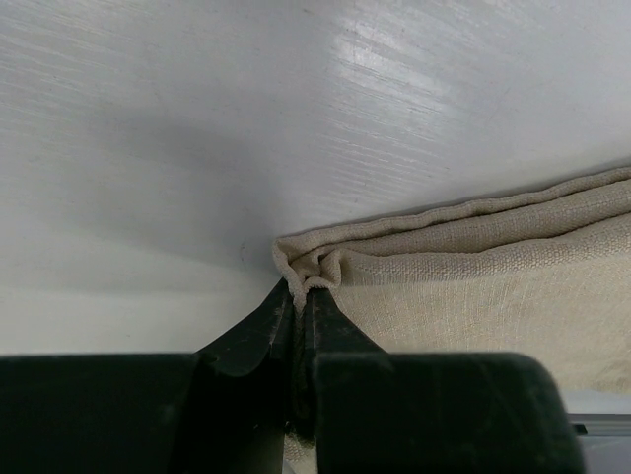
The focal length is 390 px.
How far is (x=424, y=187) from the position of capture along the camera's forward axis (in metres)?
0.12

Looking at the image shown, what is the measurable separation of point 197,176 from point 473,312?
12.9 cm

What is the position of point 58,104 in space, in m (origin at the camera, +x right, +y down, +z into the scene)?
(-0.057, -0.030, 0.083)

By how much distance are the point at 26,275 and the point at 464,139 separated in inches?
5.73

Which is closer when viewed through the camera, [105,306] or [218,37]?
[218,37]

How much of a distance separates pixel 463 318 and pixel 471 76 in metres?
0.11

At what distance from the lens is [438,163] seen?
109 millimetres

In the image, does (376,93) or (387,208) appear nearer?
(376,93)

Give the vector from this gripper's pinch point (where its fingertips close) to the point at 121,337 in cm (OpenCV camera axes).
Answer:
(-8.2, 2.6, 2.1)

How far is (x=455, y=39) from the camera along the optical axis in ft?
0.27

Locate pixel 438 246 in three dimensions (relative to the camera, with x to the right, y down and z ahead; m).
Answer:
(0.041, 0.001, 0.133)

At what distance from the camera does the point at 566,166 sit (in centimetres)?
11.5

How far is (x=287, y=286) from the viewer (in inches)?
5.07

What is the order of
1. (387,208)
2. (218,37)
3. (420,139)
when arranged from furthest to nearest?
(387,208), (420,139), (218,37)

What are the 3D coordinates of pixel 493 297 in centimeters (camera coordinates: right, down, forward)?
(7.3, 2.3, 15.9)

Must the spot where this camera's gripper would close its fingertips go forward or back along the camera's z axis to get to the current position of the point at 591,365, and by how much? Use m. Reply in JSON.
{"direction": "forward", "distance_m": 0.109}

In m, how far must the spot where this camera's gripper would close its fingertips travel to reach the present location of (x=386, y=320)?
0.04

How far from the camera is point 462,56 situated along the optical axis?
8.5 cm

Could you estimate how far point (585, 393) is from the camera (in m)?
0.36

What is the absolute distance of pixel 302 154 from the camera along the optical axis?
10.2cm

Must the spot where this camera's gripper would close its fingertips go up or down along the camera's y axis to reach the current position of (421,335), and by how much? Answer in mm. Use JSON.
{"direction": "down", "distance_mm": 27}

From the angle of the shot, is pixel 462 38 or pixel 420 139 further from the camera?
pixel 420 139

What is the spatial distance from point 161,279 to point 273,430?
87 mm

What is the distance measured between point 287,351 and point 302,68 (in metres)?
0.07

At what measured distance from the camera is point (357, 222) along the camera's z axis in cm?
12.6

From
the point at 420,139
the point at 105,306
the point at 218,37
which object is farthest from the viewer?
the point at 105,306

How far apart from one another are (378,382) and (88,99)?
8.6 centimetres
